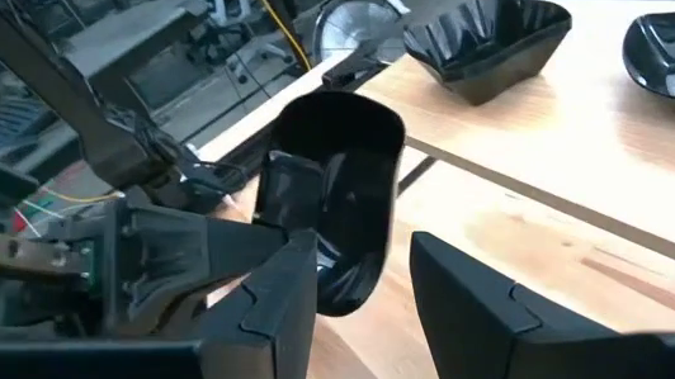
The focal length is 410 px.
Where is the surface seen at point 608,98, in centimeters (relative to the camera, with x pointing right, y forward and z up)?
(16.0, 24.1, 5.4)

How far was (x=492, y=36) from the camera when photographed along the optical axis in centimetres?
30.4

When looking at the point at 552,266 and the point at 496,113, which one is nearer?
the point at 496,113

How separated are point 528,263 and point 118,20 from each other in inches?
53.05

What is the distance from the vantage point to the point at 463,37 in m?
0.306

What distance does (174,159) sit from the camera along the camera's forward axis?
20.83 inches

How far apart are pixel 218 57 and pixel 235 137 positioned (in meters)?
3.413

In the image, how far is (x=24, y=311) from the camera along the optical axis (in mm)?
149

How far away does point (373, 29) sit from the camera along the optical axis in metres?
2.086

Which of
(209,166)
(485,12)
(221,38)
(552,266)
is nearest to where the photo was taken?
(485,12)

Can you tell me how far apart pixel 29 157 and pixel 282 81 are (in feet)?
7.599

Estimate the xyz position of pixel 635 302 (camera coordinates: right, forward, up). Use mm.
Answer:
(212, 296, -80)

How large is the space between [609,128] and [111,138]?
0.461 meters

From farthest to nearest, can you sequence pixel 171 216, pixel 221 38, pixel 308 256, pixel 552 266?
pixel 221 38, pixel 552 266, pixel 171 216, pixel 308 256

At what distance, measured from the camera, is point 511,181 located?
0.229 m

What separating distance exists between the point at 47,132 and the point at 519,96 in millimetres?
1045

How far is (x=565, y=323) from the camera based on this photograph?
6.1 centimetres

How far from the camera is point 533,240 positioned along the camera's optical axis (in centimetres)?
36.1

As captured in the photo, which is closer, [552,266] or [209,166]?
[552,266]

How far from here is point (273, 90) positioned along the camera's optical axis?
2.999m

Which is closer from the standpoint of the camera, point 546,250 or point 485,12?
point 485,12

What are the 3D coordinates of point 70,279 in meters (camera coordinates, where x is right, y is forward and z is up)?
(-0.108, 0.164, -0.036)

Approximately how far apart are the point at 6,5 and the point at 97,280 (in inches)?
13.05
